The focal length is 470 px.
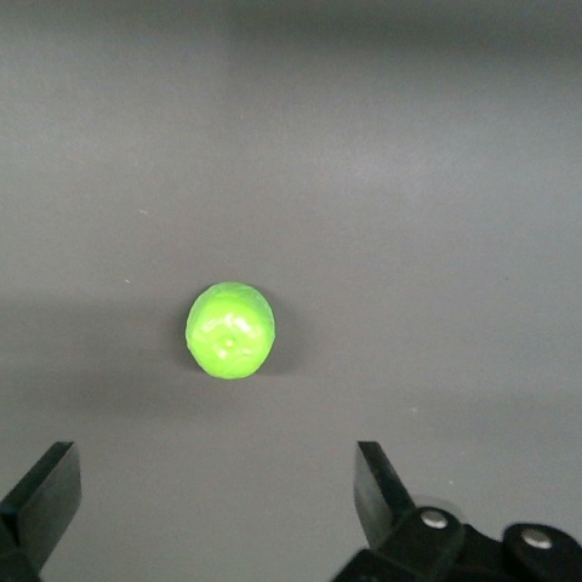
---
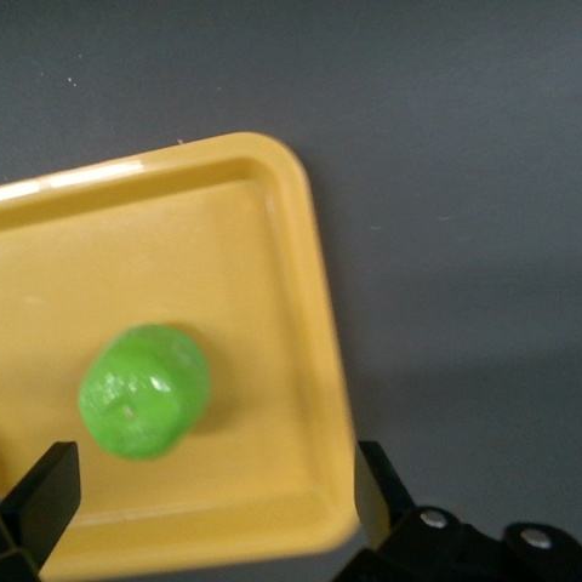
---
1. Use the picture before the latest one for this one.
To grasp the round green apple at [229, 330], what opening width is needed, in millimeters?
68
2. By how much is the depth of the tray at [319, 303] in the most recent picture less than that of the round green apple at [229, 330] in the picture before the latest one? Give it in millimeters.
76
